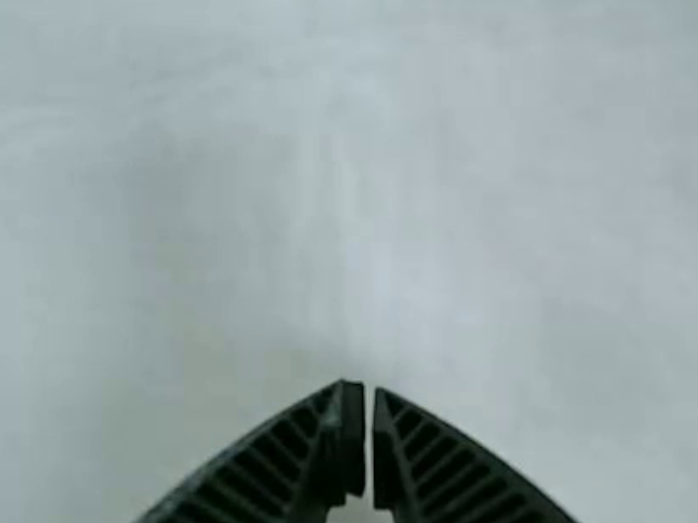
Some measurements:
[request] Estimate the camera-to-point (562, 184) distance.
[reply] About 14.7 centimetres
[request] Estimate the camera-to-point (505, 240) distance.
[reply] About 14.9 centimetres
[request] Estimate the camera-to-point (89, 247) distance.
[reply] About 19.0 centimetres
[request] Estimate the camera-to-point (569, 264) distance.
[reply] About 14.3 centimetres
